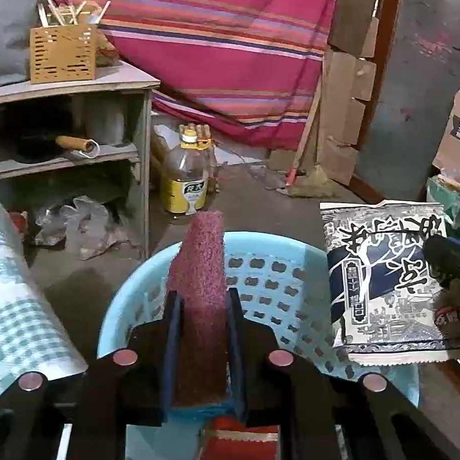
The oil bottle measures 16.0 cm across.
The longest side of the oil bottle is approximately 32.2 cm.
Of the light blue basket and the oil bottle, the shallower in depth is the light blue basket.
